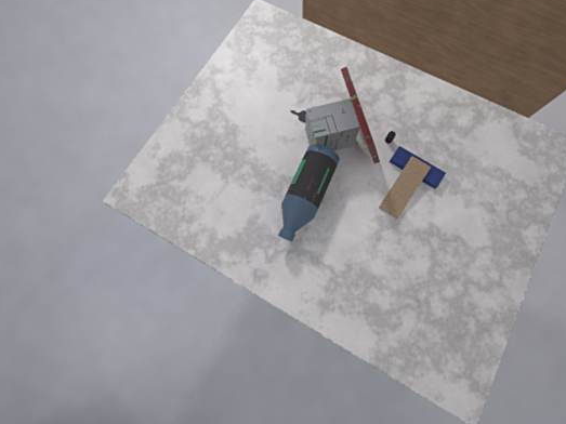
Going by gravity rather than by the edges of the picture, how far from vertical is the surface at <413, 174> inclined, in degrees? 81
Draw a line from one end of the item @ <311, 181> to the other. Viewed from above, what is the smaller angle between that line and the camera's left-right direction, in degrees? 65
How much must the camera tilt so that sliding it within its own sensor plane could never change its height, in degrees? 14
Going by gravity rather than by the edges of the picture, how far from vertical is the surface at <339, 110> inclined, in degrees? 90
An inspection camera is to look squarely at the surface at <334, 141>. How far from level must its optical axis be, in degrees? 0
